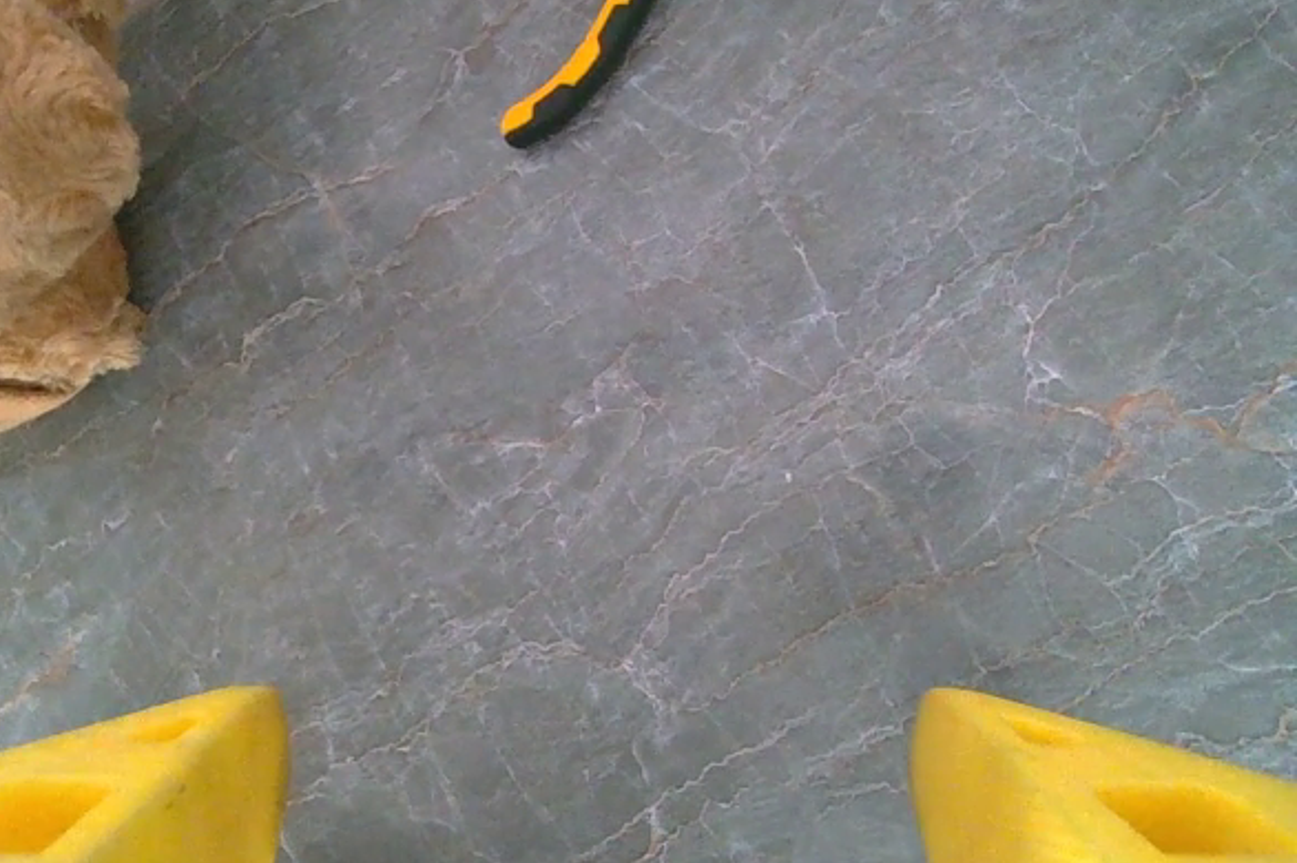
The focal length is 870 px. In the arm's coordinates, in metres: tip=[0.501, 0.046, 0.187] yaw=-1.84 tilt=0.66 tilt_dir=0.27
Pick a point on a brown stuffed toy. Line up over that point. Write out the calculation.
Brown stuffed toy: at (9, 158)
Spot straight below the gripper: (813, 582)
Gap right in the picture ≈ -0.180 m
Gap up in the picture ≈ 0.109 m
Picture right, in the arm's axes = (cos(yaw), sin(yaw)) = (cos(-1.84), sin(-1.84)) = (-0.266, -0.964)
Picture up, in the arm's axes = (-sin(yaw), cos(yaw)) = (0.964, -0.266)
Move = gap right × picture right + gap up × picture up = -0.180 × (-0.266, -0.964) + 0.109 × (0.964, -0.266) = (0.153, 0.145) m
Target = tip + move = (0.501, 0.046) + (0.153, 0.145) = (0.654, 0.191) m
Distance to move = √(0.153² + 0.145²) = 0.211 m
Already lined up (within 0.02 m)? 0.211 ≥ 0.02, so no
